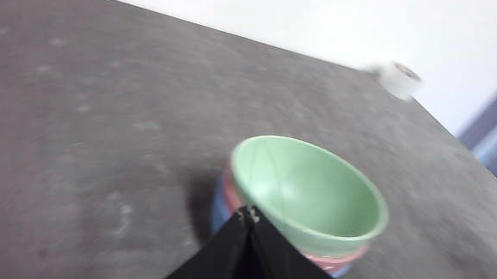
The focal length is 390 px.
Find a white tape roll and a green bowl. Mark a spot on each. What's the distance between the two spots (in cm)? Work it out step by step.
White tape roll: pixel (399, 80), depth ≈ 112.1 cm
Green bowl: pixel (316, 199), depth ≈ 43.8 cm
Offset across the image ≈ 42.8 cm
Depth offset = 112.1 - 43.8 = 68.3 cm
Straight-line distance = √(offset across the image² + depth offset²) = √(42.8² + 68.3²) = 80.6 cm
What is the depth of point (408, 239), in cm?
57.4
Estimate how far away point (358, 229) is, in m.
0.380
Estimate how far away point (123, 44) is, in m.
0.636
